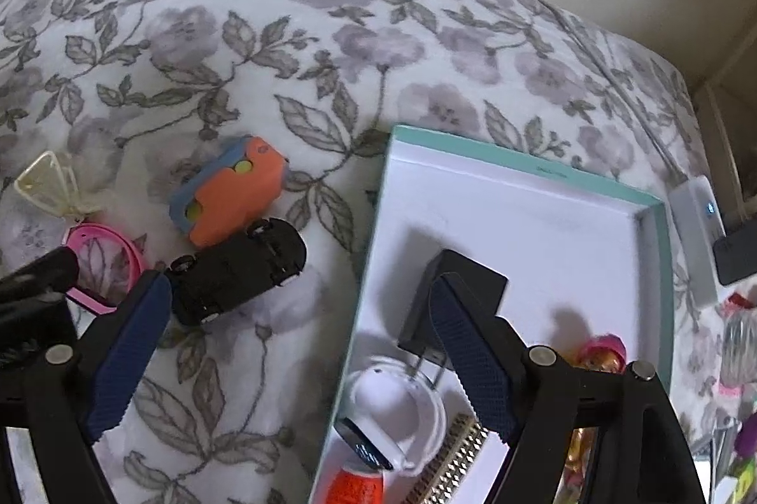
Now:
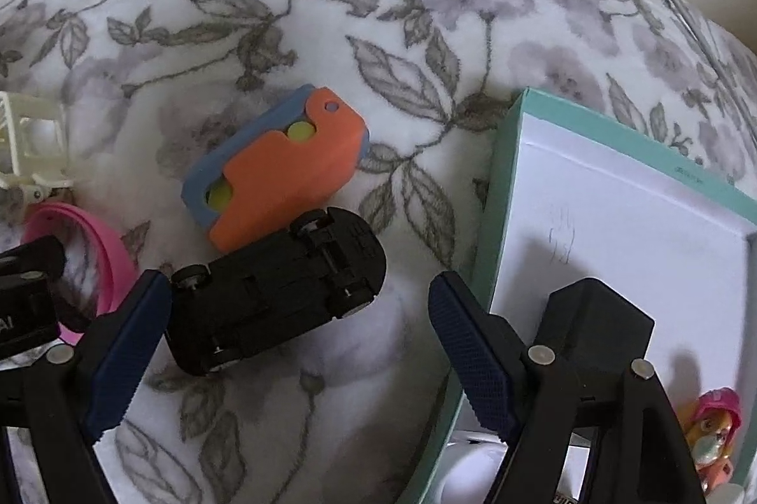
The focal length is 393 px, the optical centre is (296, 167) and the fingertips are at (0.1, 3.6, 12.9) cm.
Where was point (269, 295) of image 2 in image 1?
[237, 271]
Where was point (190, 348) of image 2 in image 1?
[186, 311]
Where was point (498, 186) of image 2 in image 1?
[378, 196]
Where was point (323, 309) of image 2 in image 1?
[270, 280]
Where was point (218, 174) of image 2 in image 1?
[191, 198]
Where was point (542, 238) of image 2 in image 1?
[420, 227]
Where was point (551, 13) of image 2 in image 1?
[437, 57]
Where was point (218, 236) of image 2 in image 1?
[196, 238]
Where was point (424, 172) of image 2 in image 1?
[330, 188]
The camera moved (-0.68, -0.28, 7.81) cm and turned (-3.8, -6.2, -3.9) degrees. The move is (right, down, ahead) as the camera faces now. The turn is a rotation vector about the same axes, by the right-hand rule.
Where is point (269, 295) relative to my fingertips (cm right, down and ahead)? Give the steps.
Match in image 1: (237, 271)
Lens distortion: small
Without the rotation = (237, 271) rotated by (3.8, 6.2, 3.9) degrees = (275, 240)
Shift in y = 240 - 295 = -55 px
Pixels from centre = 240 - 167 = 73 px
Depth = (focal length * move down - pixels from centre * move ahead) / shift = (393 * (-0.28) - 73 * 7.81) / (-55) = (-110.04 - 570.13) / (-55) = -680.17 / (-55) = 12.4 cm
Right of the camera: about -0.9 cm
Down from the camera: about 4.2 cm
From the fingertips = (right, down, depth) - fingertips = (-0.9, 4.2, 12.4) - (0.1, 3.6, 12.9) = (-1.0, 0.6, -0.5) cm
Between the fingers? yes
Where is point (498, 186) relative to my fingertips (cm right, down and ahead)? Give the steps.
Match in image 1: (378, 196)
Lens distortion: too large to triangulate
Depth: about 13.3 cm
Right of the camera: about 7.5 cm
Down from the camera: about 0.7 cm
From the fingertips = (right, down, depth) - fingertips = (7.5, 0.7, 13.3) - (0.1, 3.6, 12.9) = (7.4, -2.9, 0.4) cm
Between the fingers? no
